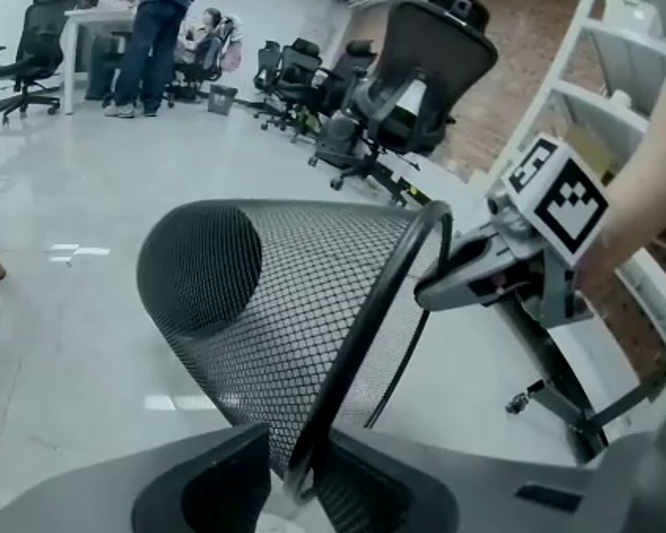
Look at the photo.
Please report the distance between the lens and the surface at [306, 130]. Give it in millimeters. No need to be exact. 2224
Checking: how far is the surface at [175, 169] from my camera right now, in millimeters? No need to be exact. 709
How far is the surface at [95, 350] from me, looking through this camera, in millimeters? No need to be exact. 204
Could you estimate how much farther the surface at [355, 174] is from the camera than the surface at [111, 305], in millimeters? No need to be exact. 1021
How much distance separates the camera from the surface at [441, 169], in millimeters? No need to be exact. 2006
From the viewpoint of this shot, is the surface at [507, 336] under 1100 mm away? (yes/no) Yes.
